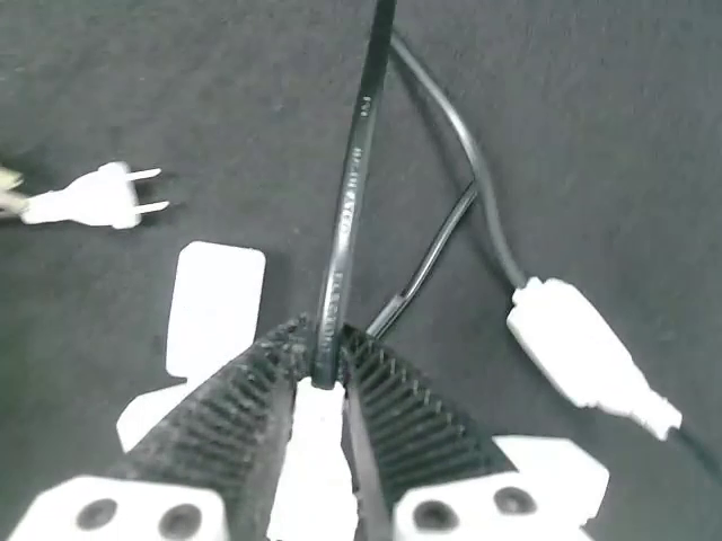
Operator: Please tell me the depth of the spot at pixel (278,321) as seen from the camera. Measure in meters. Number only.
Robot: 0.222
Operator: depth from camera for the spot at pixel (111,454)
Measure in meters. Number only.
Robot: 0.221
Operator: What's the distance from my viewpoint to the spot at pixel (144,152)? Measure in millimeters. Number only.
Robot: 204
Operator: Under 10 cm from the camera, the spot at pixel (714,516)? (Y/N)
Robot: N
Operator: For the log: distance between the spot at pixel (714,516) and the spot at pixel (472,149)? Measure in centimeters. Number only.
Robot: 23.7
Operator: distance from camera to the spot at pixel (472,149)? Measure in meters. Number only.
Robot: 0.215
